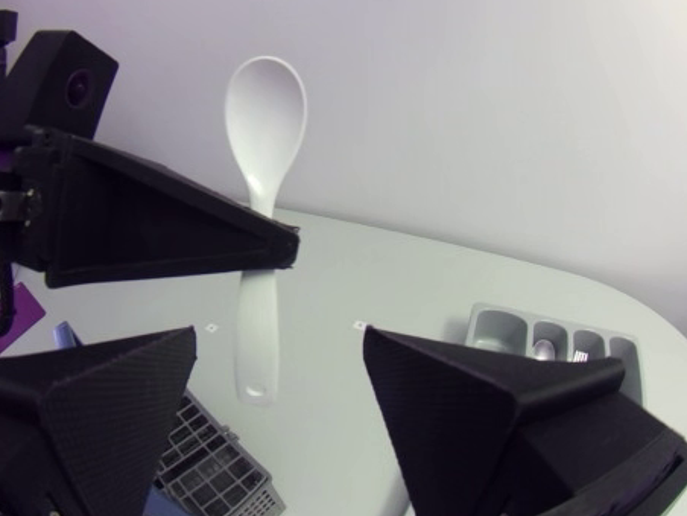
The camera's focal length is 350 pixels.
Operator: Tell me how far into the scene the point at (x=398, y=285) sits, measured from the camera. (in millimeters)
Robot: ~583 millimeters
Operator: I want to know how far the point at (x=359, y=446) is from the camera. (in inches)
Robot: ~14.1 inches
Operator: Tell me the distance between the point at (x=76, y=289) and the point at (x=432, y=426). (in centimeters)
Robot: ~80.4 centimeters
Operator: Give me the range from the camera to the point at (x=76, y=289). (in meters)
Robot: ~0.598 meters
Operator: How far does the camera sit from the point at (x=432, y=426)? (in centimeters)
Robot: ~7.2 centimeters
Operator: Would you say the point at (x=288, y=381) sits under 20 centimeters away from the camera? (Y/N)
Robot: N
